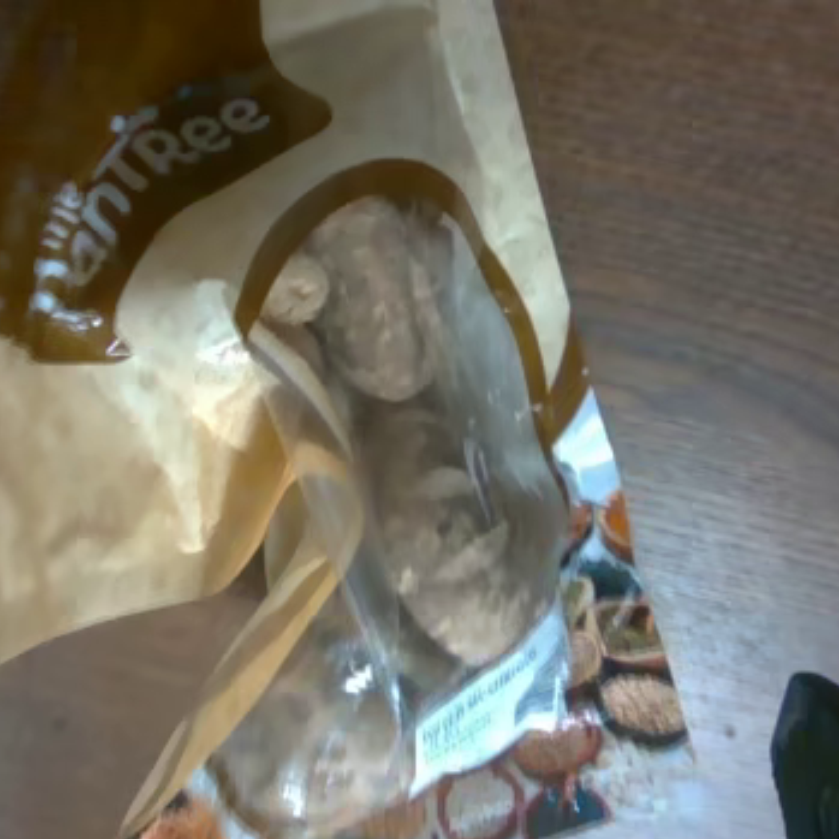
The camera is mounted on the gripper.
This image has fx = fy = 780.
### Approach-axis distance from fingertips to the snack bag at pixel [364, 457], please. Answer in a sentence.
The snack bag at pixel [364, 457] lies ahead of the gripper tips, along the gripper axis, by 4.8 cm.

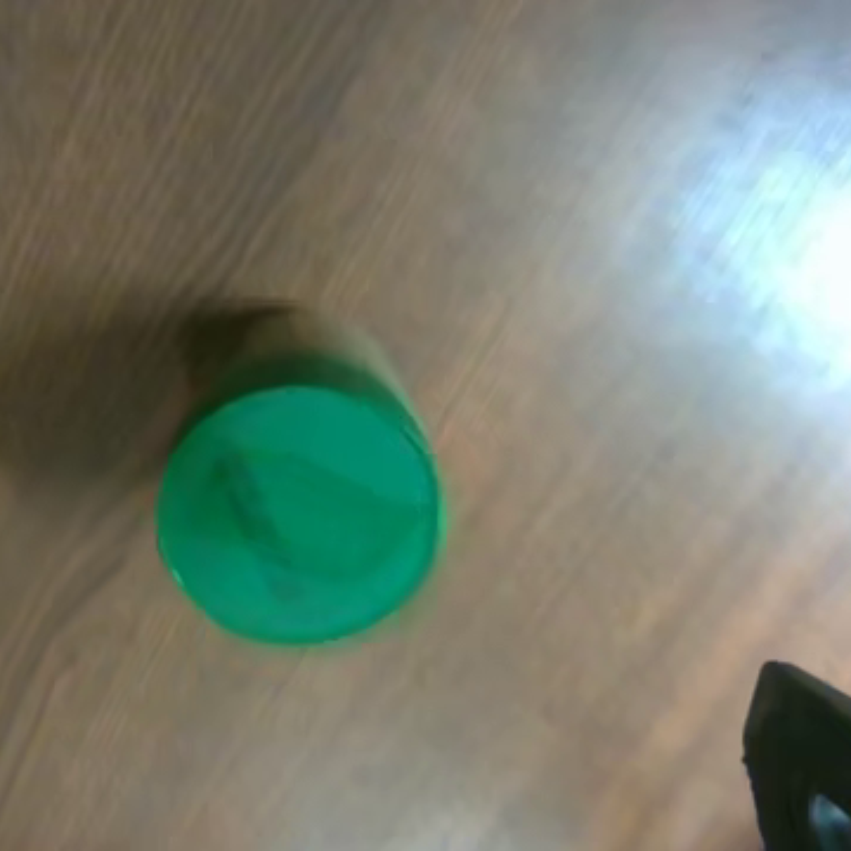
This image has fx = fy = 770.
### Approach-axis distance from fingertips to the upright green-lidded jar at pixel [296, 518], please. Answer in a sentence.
The upright green-lidded jar at pixel [296, 518] lies ahead of the gripper tips, along the gripper axis, by 7.6 cm.

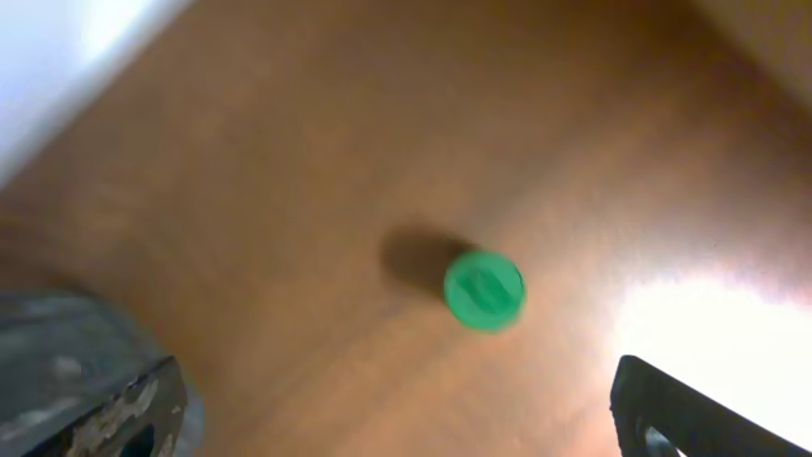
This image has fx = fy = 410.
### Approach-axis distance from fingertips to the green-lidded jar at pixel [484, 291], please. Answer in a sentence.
The green-lidded jar at pixel [484, 291] lies ahead of the gripper tips, along the gripper axis, by 22.1 cm.

